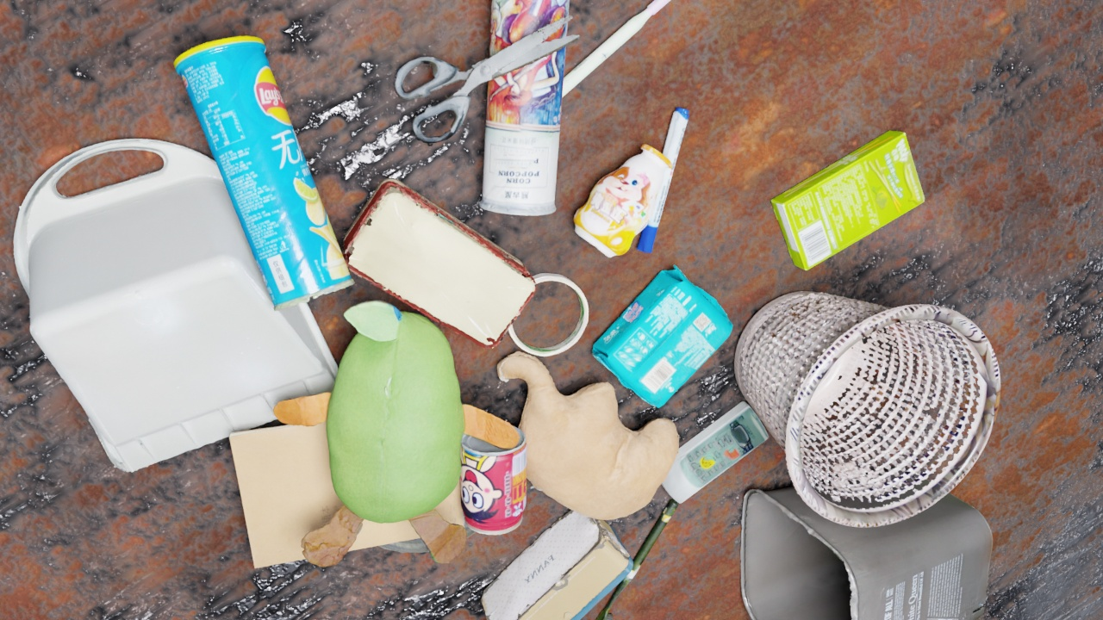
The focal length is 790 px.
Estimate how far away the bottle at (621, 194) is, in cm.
76.3
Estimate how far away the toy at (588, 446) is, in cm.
82.9
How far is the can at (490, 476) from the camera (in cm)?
79.3
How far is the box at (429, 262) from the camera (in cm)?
72.7
